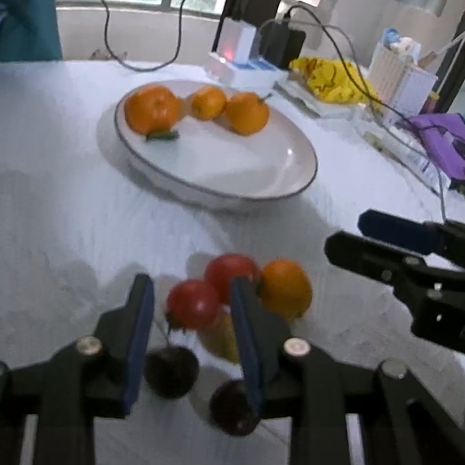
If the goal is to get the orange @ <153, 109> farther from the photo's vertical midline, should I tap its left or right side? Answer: Right.
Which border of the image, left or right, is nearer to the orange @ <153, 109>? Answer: Left.
